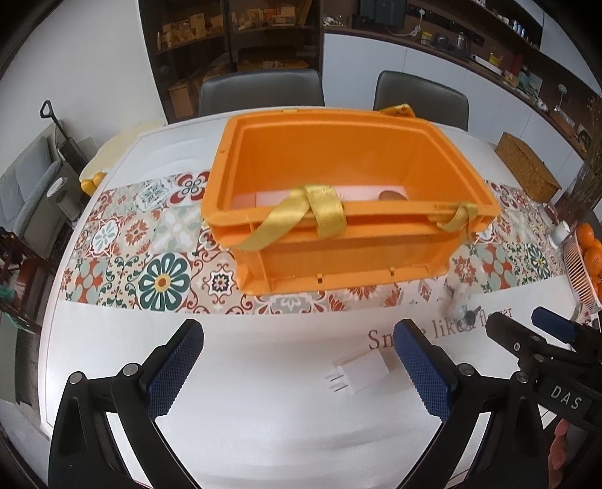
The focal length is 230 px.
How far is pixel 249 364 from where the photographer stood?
239 mm

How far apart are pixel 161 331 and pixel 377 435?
11.55 inches

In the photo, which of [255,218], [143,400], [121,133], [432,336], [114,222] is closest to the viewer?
[143,400]

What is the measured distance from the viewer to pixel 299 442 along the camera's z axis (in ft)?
0.626

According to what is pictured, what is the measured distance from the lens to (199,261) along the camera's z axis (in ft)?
1.017

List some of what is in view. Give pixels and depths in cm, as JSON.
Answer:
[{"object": "orange crate", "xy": [349, 259], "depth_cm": 25.1}, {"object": "table", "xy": [263, 432], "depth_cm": 19.7}]

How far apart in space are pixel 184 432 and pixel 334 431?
174 millimetres

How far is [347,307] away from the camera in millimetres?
275

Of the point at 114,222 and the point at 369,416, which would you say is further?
the point at 114,222

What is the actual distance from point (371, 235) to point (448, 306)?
0.193 m

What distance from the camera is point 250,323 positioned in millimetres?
265

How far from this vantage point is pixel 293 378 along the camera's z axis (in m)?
0.231

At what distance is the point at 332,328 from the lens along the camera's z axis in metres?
0.262

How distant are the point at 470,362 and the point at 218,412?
32.5 cm

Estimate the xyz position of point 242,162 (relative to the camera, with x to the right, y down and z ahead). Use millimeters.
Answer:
(-64, -107, 244)

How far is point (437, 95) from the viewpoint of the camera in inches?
21.24

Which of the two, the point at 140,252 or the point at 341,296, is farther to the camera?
the point at 140,252

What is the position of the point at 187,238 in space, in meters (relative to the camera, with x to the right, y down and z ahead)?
(-0.174, -0.027, 0.331)
